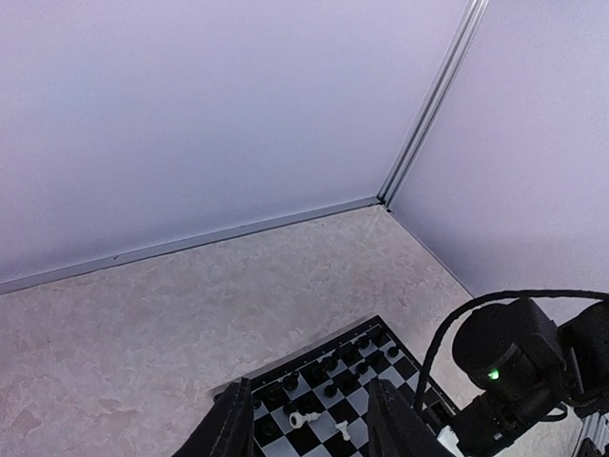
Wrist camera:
Please tell me the depth of point x=457, y=306 as seen from the camera. In cm, please. Format: JSON

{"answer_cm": 60.5}

How far away does point x=540, y=372 sit from the point where this was shot, in cm? Format: JSON

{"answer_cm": 18.7}

From the camera, how far is point x=439, y=24, in cm? Format: JSON

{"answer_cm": 54.3}

What's the z-distance of point x=130, y=264 from the camera, in cm? Format: JSON

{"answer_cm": 45.7}

Need depth of point x=442, y=117 from the camera. In cm, please. Format: JSON

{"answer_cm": 69.5}

